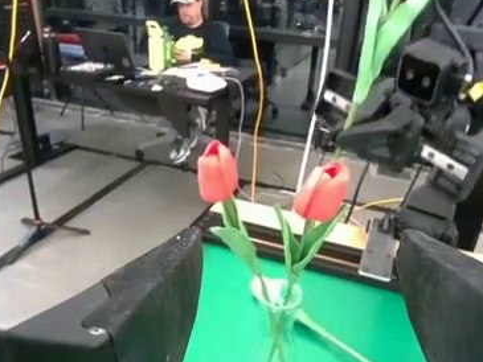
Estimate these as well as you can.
(1) Determine the physical width of the red tulip @ [322, 193]. (in inches)
Solution: 1.1 inches
(2) Measure longest side of the red tulip @ [322, 193]. (in inches)
Solution: 1.7 inches
